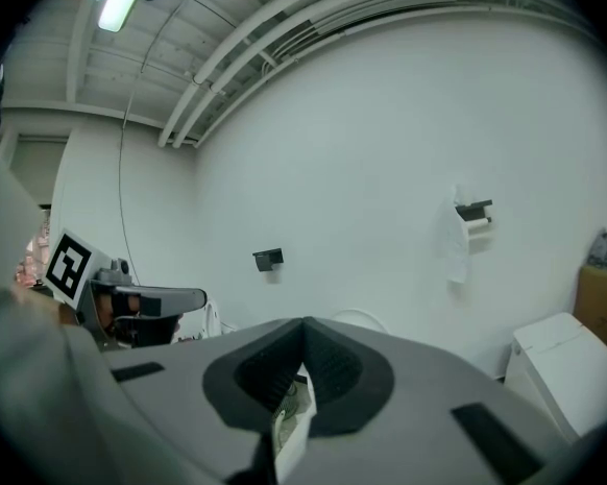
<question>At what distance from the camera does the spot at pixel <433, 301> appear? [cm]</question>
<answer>Approx. 62.2 cm</answer>
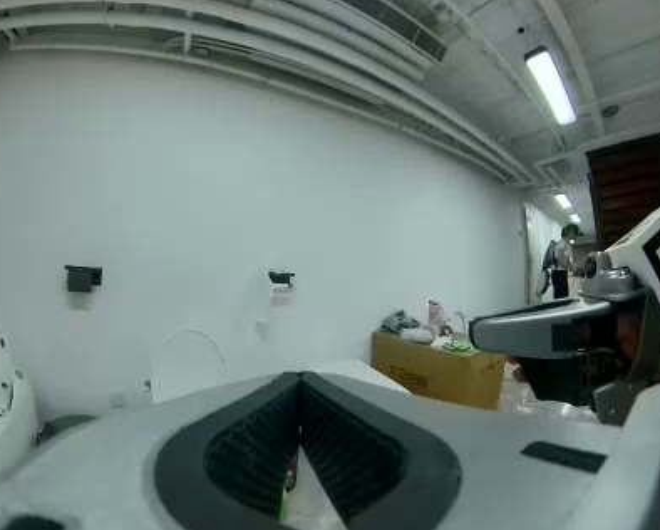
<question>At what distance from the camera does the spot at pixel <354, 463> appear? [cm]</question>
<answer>Approx. 7.2 cm</answer>
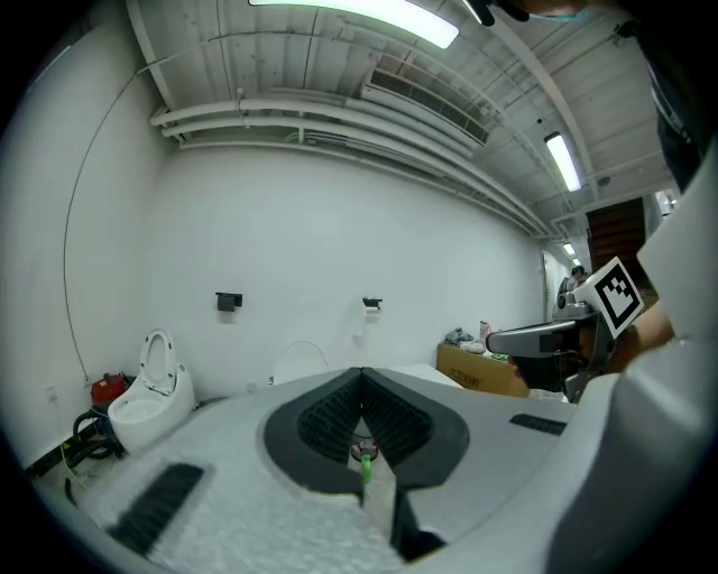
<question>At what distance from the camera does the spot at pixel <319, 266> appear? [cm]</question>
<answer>Approx. 138.7 cm</answer>
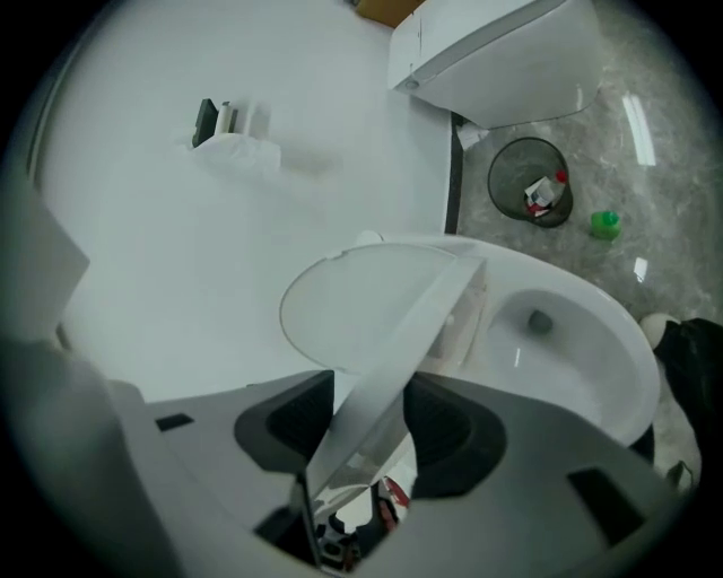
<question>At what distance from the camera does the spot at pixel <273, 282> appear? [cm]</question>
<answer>Approx. 59.7 cm</answer>
